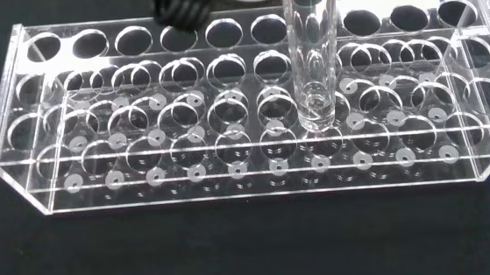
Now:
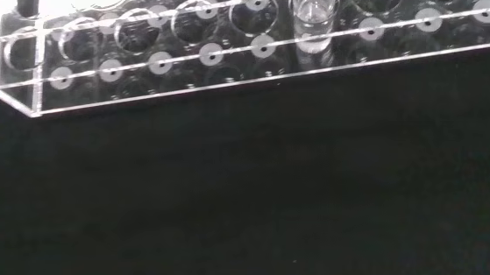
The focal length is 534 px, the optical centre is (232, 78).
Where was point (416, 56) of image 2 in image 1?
[353, 188]
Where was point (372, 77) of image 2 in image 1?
[320, 202]
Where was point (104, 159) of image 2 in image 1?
[103, 255]
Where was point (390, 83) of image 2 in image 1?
[333, 208]
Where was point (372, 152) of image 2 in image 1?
[317, 263]
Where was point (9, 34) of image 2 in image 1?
[41, 149]
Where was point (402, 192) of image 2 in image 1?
out of view
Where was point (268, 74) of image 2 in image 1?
[240, 192]
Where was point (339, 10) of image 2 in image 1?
[298, 147]
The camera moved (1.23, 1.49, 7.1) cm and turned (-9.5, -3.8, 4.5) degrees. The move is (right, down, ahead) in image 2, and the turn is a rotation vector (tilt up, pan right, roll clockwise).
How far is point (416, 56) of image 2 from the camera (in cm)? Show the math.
Match in image 1: (353, 188)
Lens distortion: small
Without the rotation = (353, 188) rotated by (9.5, 3.8, -4.5) degrees = (393, 88)
Shift in y = 88 - 56 = 32 px
Pixels from centre = 88 - 78 = 10 px
Depth = (focal length * move down - pixels from centre * move ahead) / shift = (534 * 1.49 - 10 * 7.1) / 32 = (795.66 - 71) / 32 = 724.66 / 32 = 22.6 cm
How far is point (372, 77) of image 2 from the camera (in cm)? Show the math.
Match in image 1: (320, 202)
Lens distortion: small
Without the rotation = (320, 202) rotated by (9.5, 3.8, -4.5) degrees = (360, 104)
Shift in y = 104 - 77 = 27 px
Pixels from centre = 104 - 78 = 26 px
Depth = (focal length * move down - pixels from centre * move ahead) / shift = (534 * 1.49 - 26 * 7.1) / 27 = (795.66 - 184.6) / 27 = 611.06 / 27 = 22.6 cm
